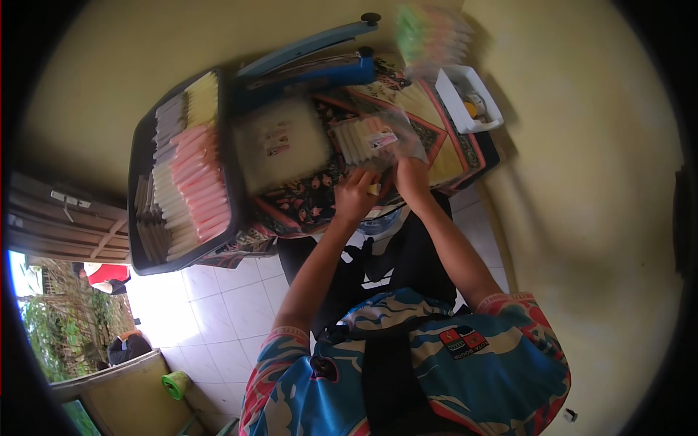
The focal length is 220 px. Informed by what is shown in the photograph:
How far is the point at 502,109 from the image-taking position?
0.55 meters

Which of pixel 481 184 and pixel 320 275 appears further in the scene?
pixel 481 184

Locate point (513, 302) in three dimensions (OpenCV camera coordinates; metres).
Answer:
(0.284, 0.144, 0.294)

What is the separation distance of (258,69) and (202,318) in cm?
144.5

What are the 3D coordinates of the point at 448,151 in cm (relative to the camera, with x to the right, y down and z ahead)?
(24.9, -17.4, 50.8)

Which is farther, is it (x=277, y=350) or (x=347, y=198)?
(x=347, y=198)

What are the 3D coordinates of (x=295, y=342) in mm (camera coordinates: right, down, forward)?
(-94, 208, 331)

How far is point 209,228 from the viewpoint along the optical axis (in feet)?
1.31

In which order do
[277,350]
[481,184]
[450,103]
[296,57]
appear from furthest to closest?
1. [481,184]
2. [450,103]
3. [296,57]
4. [277,350]

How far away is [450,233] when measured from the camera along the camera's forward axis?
0.41 meters

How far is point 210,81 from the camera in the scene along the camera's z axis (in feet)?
1.36

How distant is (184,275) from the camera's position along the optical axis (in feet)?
3.74

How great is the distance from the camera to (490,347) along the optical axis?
19.2 centimetres

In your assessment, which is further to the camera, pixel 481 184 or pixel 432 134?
pixel 481 184

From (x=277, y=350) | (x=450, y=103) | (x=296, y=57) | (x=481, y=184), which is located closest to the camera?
(x=277, y=350)

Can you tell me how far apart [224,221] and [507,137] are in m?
0.86

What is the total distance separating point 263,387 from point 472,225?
1035 mm

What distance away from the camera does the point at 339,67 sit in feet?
1.58

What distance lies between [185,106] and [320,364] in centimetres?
66.6

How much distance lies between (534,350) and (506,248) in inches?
29.13

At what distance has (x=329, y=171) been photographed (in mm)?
509

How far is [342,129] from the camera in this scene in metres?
0.52

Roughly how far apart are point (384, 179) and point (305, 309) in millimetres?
329
